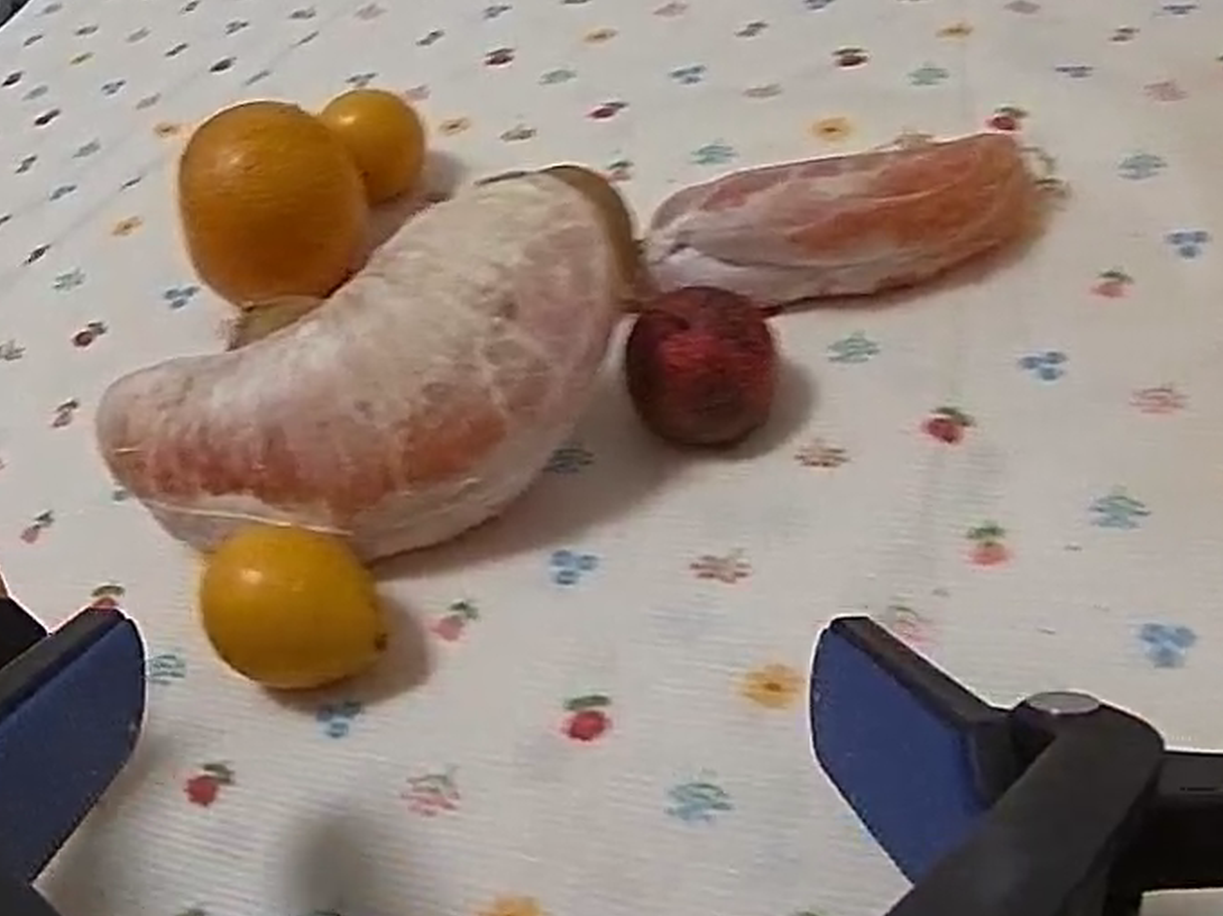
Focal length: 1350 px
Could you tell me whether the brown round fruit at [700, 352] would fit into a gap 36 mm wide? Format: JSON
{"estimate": true}
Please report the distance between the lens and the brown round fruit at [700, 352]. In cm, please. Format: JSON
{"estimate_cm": 20.4}
